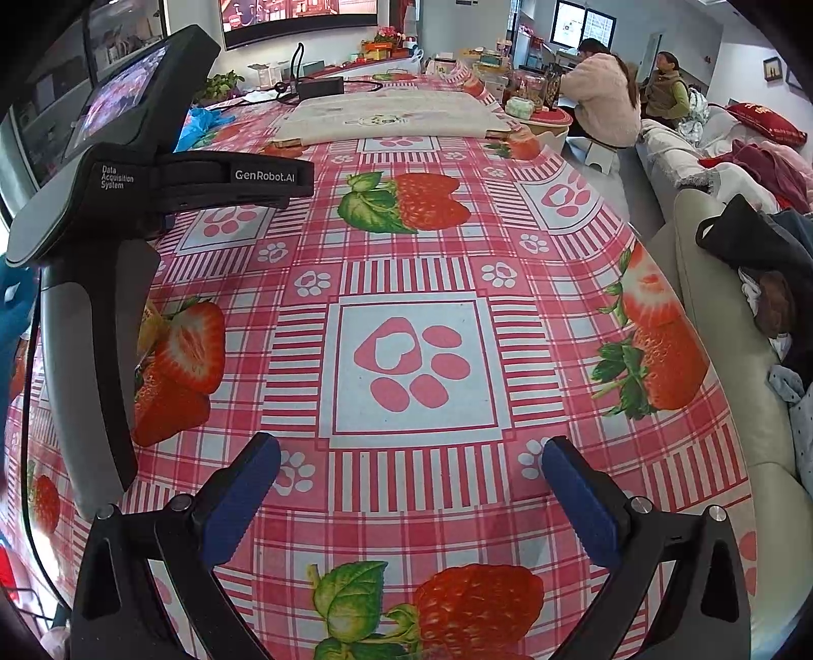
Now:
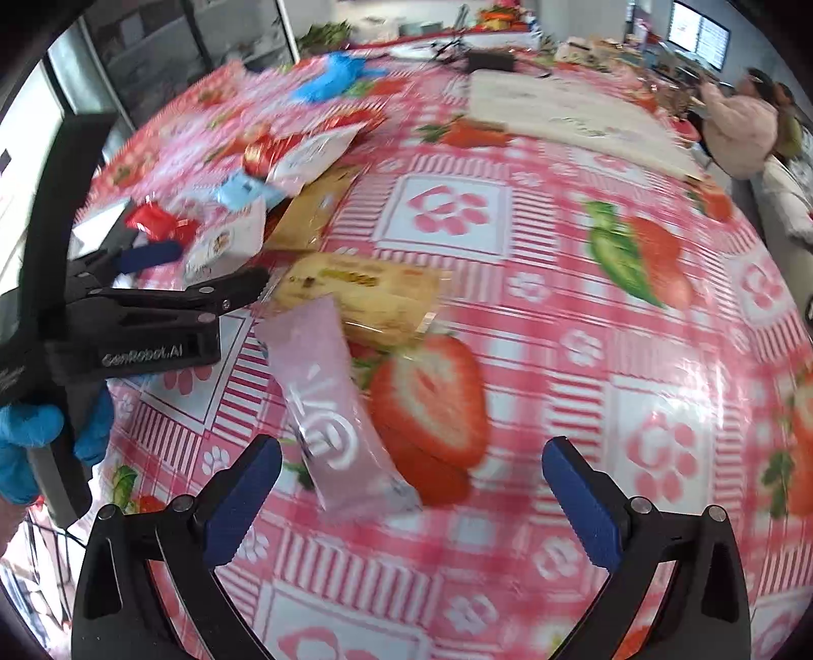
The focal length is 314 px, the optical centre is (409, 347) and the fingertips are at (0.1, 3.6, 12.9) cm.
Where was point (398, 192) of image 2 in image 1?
[201, 214]
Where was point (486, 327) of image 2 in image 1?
[233, 289]
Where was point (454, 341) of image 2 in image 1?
[210, 304]
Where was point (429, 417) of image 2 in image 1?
[185, 359]
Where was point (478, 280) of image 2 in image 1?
[235, 259]
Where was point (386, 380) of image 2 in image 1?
[165, 341]
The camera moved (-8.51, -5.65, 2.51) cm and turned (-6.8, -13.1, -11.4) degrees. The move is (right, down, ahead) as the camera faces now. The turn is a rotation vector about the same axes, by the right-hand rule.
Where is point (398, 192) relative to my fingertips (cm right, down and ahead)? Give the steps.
Same point in image 1: (201, 214)
Lens distortion: too large to triangulate
Estimated depth: about 18.0 cm
Right of the camera: about -0.7 cm
Down from the camera: about -9.7 cm
Offset = (right, down, depth) - fingertips = (-0.7, -9.7, 18.0) - (0.1, 3.6, 12.9) = (-0.8, -13.3, 5.1) cm
Between the fingers? no
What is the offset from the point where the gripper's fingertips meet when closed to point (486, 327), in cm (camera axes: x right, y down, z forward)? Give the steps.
Same point in image 1: (233, 289)
Lens distortion: too large to triangulate
Estimated depth: about 13.7 cm
Right of the camera = (x - centre x) * depth / focal length = (486 - 409) * 13.7 / 314 = 3.4 cm
Down from the camera = (y - centre y) * depth / focal length = (327 - 347) * 13.7 / 314 = -0.9 cm
Offset = (right, down, depth) - fingertips = (3.4, -0.9, 13.7) - (0.1, 3.6, 12.9) = (3.3, -4.5, 0.8) cm
Between the fingers? no
